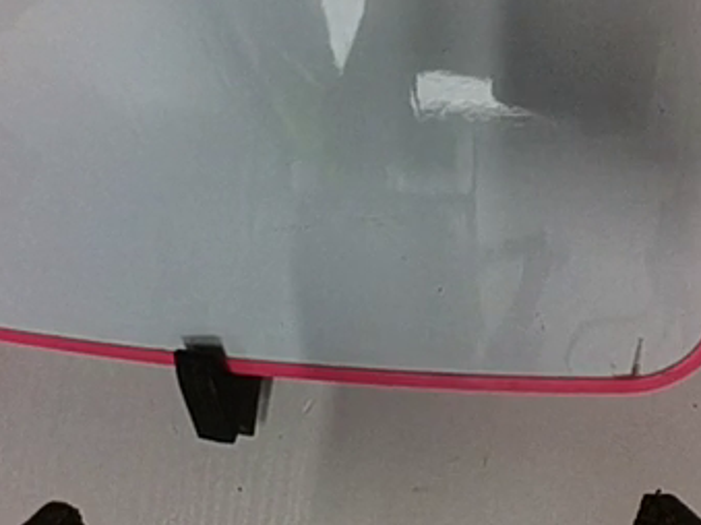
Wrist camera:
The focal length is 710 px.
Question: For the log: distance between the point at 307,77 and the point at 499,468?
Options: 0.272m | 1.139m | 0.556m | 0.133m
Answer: 0.133m

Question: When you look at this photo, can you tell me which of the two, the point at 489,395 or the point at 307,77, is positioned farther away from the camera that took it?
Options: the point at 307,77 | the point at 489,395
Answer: the point at 489,395

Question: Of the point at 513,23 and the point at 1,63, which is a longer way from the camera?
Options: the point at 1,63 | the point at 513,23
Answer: the point at 1,63

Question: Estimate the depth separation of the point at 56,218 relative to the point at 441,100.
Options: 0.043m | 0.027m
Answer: 0.043m

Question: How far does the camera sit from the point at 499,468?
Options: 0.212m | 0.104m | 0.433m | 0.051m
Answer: 0.212m

